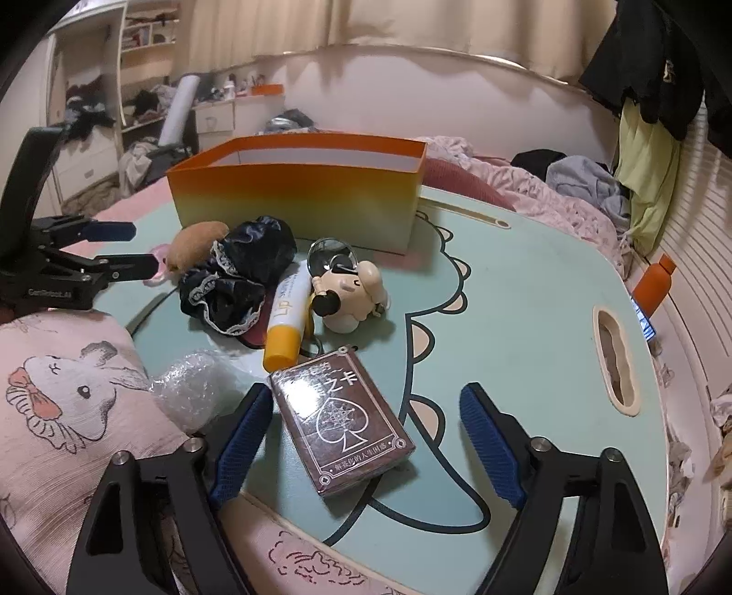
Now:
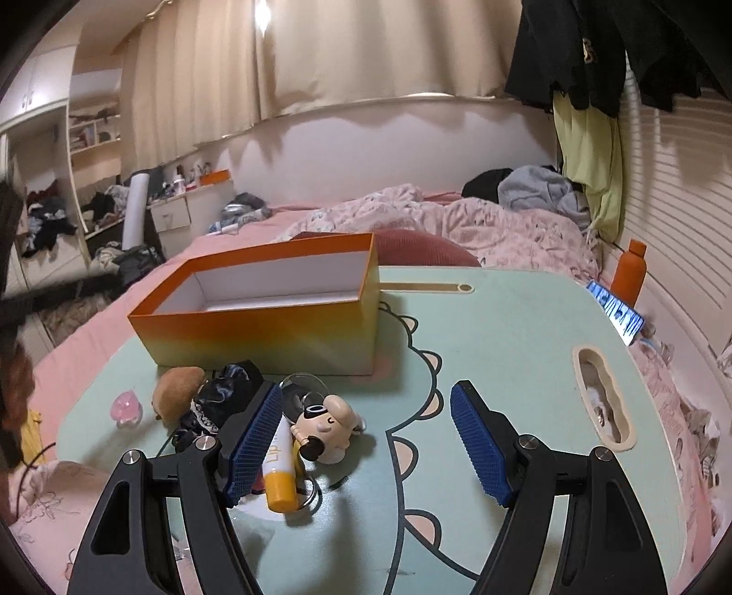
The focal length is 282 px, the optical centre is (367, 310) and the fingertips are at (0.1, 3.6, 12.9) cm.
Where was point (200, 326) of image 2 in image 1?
[242, 181]
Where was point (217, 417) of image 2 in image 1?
[238, 258]
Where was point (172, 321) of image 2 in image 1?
[213, 175]
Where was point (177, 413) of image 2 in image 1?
[194, 255]
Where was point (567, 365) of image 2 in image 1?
[587, 318]
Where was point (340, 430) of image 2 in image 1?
[362, 296]
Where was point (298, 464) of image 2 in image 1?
[308, 322]
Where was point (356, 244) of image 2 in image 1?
[409, 149]
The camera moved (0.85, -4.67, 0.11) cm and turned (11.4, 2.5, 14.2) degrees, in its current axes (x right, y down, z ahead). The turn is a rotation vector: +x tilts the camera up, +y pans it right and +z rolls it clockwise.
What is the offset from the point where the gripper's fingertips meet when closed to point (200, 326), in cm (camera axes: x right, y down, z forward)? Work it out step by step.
Same point in image 1: (242, 181)
Lens distortion: too large to triangulate
Depth by eye ≈ 19.5 cm
Right of the camera ≈ -13.2 cm
Down from the camera ≈ 1.2 cm
From the fingertips = (right, down, depth) - fingertips = (-13.2, 1.2, 19.5) - (0.1, 3.6, 12.9) = (-13.3, -2.4, 6.6) cm
Between the fingers? no
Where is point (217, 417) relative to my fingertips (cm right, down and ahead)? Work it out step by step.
Same point in image 1: (238, 258)
Lens distortion: too large to triangulate
Depth by eye ≈ 14.7 cm
Right of the camera ≈ -9.2 cm
Down from the camera ≈ 6.6 cm
From the fingertips = (right, down, depth) - fingertips = (-9.2, 6.6, 14.7) - (0.1, 3.6, 12.9) = (-9.3, 3.0, 1.8) cm
Between the fingers? no
